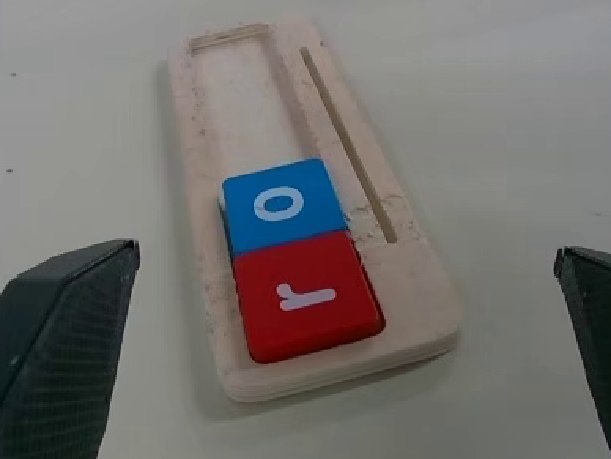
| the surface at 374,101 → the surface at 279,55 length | 4.9 cm. |
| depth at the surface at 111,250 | 9.4 cm. |
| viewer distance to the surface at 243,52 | 27.5 cm. |
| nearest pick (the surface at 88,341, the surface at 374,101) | The surface at 88,341. |
